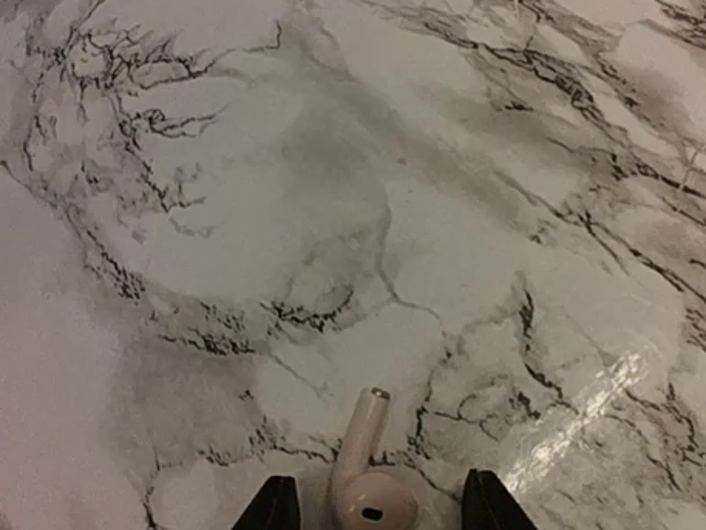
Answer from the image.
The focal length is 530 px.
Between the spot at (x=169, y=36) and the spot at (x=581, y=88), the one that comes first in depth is the spot at (x=581, y=88).
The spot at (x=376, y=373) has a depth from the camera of 11 cm.
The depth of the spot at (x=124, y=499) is 11 cm.
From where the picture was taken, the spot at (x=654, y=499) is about 9 cm away.
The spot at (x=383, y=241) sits 13 cm from the camera.
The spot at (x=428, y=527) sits 10 cm from the camera.
